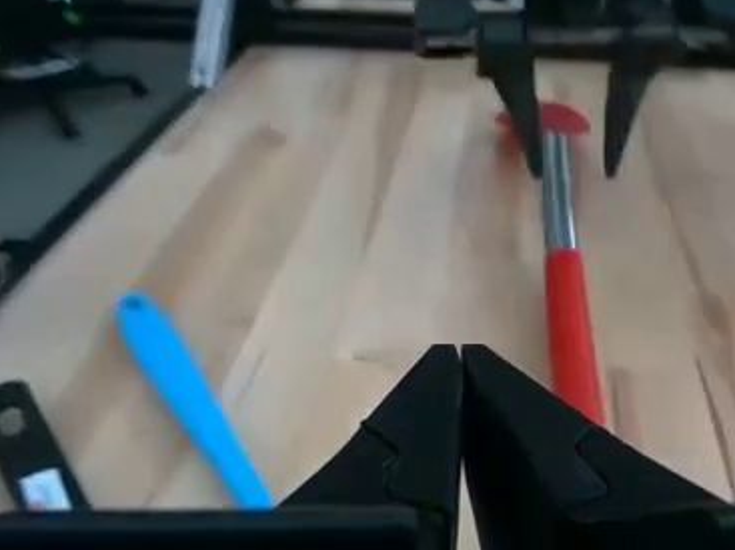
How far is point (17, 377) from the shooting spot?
31.6 centimetres

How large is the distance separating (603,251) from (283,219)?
0.646 ft

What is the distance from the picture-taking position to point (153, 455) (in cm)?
27.8

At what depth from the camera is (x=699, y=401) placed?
0.287 metres

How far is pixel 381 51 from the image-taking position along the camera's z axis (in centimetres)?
64.8

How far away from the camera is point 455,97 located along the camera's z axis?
560 millimetres

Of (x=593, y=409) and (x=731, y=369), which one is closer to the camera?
(x=593, y=409)

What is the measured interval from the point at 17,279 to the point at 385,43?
0.420m

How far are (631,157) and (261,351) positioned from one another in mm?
309

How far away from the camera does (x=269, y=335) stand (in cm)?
33.3

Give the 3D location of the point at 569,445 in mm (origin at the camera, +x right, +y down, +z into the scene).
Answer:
(22, 18, 69)

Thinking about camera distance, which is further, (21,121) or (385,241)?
(21,121)

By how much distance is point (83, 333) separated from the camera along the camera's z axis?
0.339 m

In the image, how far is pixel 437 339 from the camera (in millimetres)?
327

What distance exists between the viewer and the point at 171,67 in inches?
24.89

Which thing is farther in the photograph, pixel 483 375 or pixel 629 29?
pixel 629 29

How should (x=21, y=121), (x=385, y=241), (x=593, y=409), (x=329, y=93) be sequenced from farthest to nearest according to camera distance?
1. (x=21, y=121)
2. (x=329, y=93)
3. (x=385, y=241)
4. (x=593, y=409)

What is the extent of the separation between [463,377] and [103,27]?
2.398 feet

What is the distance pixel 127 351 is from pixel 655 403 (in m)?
0.251

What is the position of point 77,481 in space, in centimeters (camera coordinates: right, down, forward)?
(-11.2, 8.0, 26.1)

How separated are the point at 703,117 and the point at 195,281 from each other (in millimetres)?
417

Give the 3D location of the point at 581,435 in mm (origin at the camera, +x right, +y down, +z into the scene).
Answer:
(24, 18, 71)

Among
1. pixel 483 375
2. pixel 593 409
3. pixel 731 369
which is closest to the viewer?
pixel 483 375
